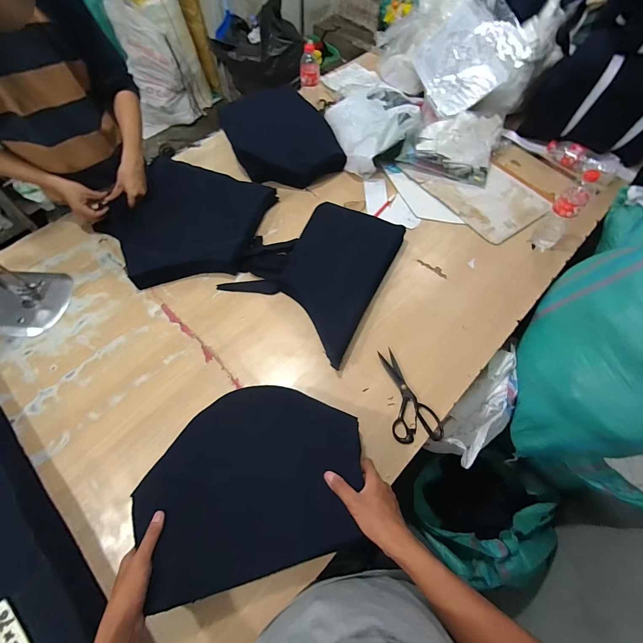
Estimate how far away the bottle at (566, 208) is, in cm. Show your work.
Opposite edges: (598, 167), (536, 249)
Actual size ~ 26.7 cm
Size in the image = sqrt((598 - 536)**2 + (249 - 167)**2) = 103 px
Focal length ~ 320 px
Depth = focal length * actual size / size in the image = 320 * 26.7 / 103 = 83.0 cm
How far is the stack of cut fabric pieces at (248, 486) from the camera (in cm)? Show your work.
Opposite edges: (136, 486), (364, 485)
Actual size ~ 40.8 cm
Size in the image = sqrt((364 - 136)**2 + (486 - 485)**2) = 228 px
Depth = focal length * actual size / size in the image = 320 * 40.8 / 228 = 57.3 cm
